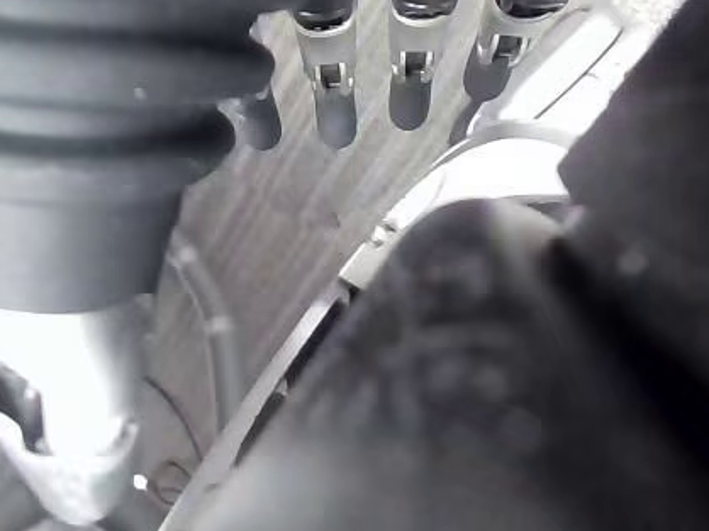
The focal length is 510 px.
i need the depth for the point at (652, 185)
7.4 centimetres

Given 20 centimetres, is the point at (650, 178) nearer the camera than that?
Yes

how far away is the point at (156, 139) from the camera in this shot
8.7 centimetres

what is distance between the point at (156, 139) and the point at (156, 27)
1.8 centimetres

